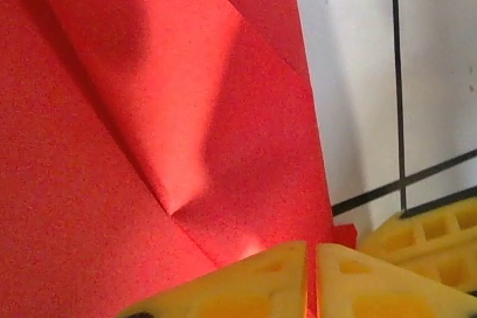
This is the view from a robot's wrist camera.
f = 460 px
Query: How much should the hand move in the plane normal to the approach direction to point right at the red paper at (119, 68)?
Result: left: 40 mm, then up: 35 mm
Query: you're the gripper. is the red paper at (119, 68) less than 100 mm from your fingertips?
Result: yes
